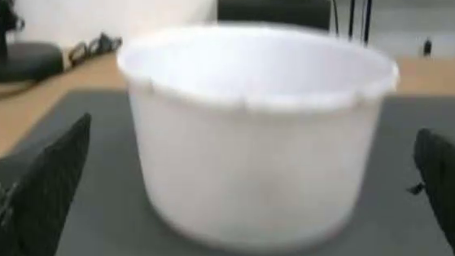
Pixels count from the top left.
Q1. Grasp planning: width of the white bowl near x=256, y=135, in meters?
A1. 0.183 meters

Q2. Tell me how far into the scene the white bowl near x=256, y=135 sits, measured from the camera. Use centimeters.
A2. 26.1 centimeters

